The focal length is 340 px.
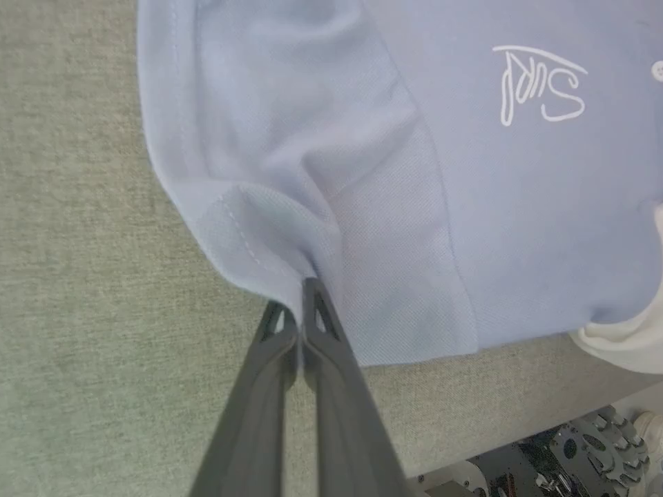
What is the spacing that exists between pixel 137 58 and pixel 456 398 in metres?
0.188

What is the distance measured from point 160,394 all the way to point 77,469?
0.035 metres

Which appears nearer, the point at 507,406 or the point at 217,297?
the point at 217,297

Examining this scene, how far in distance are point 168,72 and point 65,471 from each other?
132 millimetres

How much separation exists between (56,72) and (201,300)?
0.282ft

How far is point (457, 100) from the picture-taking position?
14.5 centimetres

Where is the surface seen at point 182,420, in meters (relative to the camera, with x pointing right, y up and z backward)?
(-0.051, -0.059, -0.115)

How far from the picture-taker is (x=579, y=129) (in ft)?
0.553

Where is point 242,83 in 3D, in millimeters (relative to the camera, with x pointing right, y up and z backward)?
(-30, 56, -112)

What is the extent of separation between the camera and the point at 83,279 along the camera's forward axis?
0.333ft

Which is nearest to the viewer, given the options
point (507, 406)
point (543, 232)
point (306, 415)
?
point (306, 415)

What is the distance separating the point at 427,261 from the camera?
13.9cm

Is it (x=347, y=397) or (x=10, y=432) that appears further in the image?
(x=10, y=432)

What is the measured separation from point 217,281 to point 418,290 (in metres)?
0.076

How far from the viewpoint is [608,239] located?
0.530 feet

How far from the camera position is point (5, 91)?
94 millimetres

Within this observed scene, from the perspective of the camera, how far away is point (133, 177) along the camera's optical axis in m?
0.105

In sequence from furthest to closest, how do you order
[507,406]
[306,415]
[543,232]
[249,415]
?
[507,406] > [543,232] > [306,415] > [249,415]

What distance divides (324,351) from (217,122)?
8.1 centimetres

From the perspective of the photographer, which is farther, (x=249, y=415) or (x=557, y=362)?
(x=557, y=362)

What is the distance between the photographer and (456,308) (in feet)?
0.462

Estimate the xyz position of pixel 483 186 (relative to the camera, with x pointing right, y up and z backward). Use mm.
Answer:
(65, 27, -149)

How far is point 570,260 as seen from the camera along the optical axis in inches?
6.13
